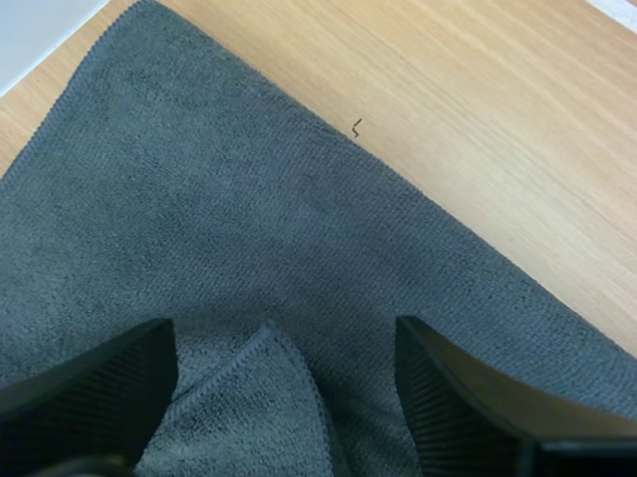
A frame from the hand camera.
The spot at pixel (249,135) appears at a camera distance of 16.9 cm.
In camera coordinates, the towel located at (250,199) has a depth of 17.1 cm.
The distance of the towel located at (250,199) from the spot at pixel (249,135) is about 2.8 cm.
